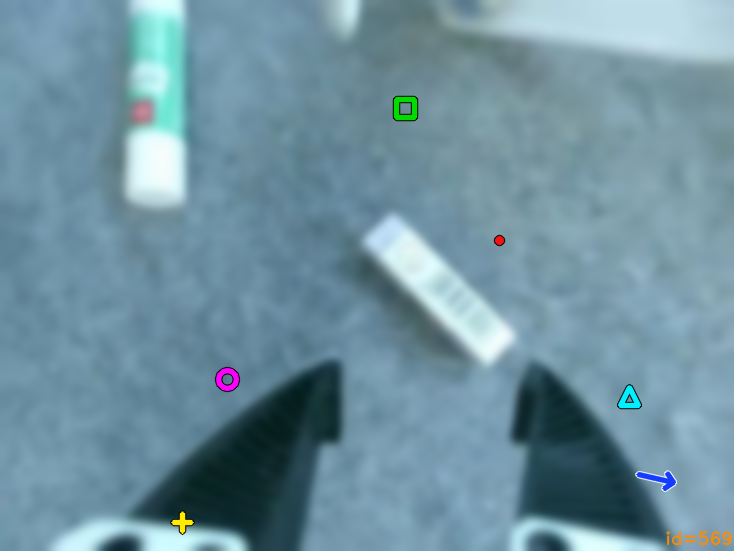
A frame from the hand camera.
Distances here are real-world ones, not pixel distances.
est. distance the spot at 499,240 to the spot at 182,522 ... 147 millimeters.
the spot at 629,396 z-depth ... 185 millimeters.
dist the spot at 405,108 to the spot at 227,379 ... 122 millimeters.
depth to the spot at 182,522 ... 78 millimeters.
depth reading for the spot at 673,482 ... 180 millimeters.
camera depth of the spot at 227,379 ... 178 millimeters.
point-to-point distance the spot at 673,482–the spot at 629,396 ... 32 millimeters.
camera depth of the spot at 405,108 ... 204 millimeters.
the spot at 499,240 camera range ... 194 millimeters.
